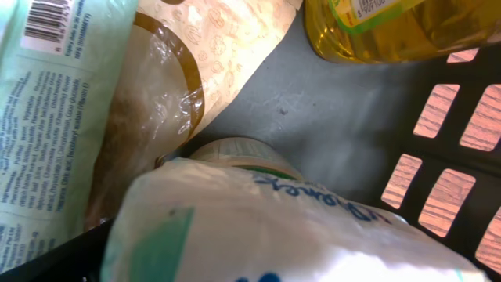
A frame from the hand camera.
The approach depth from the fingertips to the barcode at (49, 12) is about 0.013 meters.
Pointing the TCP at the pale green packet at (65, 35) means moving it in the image up.
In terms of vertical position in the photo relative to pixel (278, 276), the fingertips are further up.
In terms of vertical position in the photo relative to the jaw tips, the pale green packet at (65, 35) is further up.
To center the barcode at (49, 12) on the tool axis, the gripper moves 0.059 meters to the left and 0.074 meters up.
